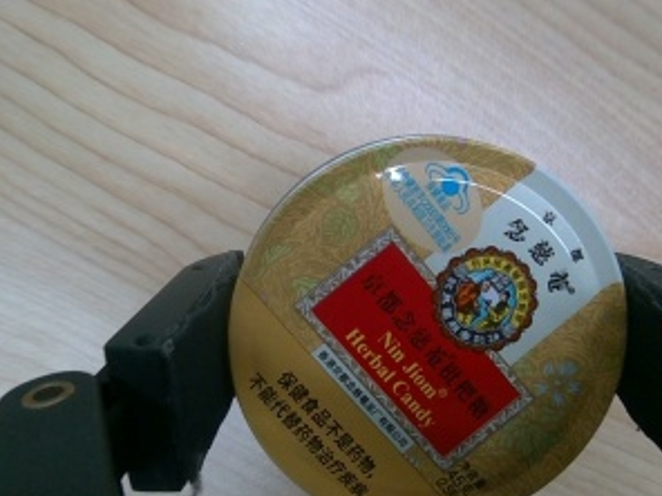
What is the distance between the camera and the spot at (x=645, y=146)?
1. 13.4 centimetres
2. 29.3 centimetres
1.
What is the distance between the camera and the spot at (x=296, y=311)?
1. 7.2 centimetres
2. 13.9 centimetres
1.
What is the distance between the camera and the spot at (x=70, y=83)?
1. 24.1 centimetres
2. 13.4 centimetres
2.
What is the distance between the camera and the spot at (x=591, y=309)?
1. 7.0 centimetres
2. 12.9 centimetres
1.
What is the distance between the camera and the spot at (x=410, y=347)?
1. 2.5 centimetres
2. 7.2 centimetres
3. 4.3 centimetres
2.
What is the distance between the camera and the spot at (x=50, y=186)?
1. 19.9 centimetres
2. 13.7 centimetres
2.
